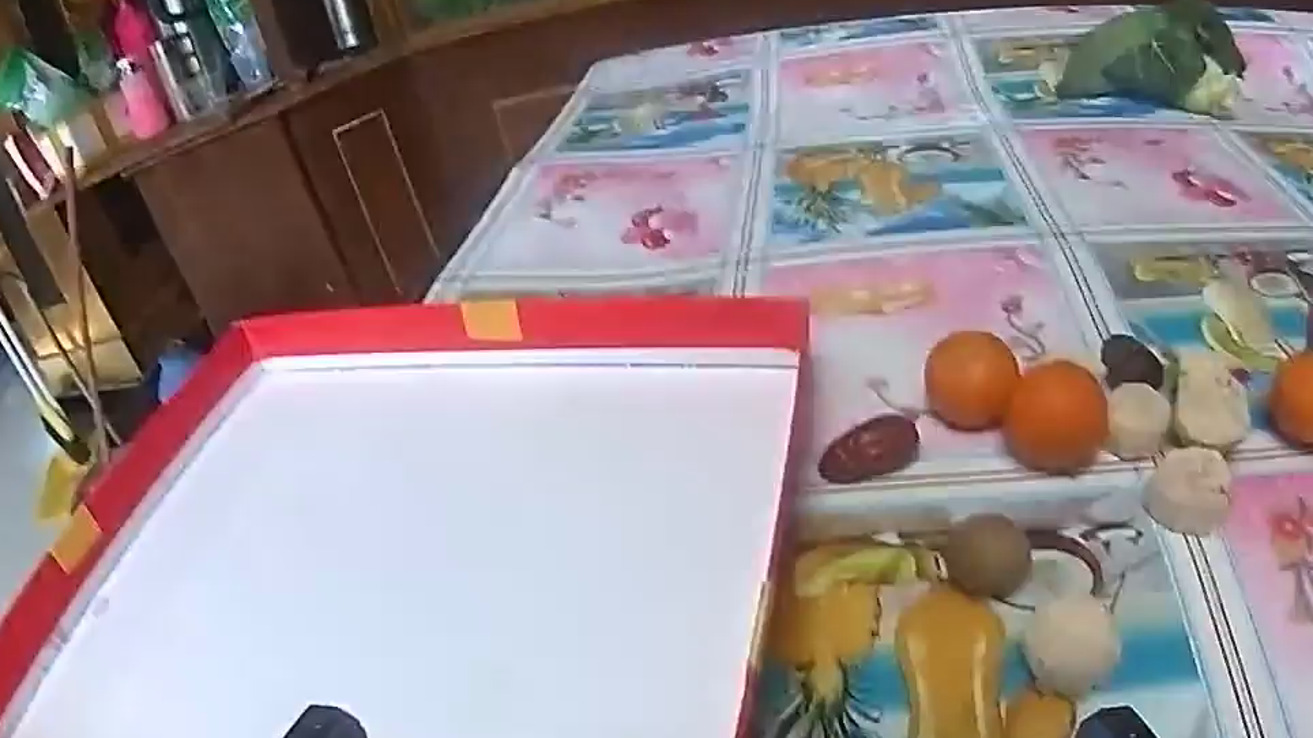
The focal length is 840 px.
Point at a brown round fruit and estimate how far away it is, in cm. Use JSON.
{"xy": [988, 554], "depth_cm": 21.5}
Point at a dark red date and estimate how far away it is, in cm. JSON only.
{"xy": [866, 448], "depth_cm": 25.5}
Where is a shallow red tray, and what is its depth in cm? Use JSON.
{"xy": [512, 330], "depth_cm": 31.8}
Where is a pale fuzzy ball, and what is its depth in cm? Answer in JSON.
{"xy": [1072, 640], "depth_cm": 18.5}
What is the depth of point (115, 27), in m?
1.340
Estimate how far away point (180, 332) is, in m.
1.829
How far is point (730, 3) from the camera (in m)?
1.192
